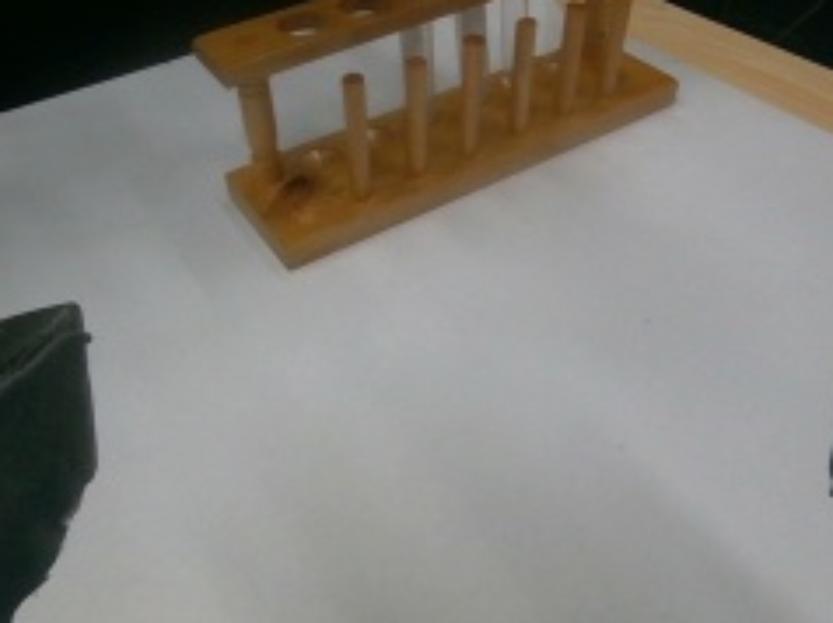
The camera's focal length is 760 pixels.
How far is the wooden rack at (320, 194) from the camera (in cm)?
38.1
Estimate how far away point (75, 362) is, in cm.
8.3
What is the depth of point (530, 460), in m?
0.262
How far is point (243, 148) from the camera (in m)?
0.410
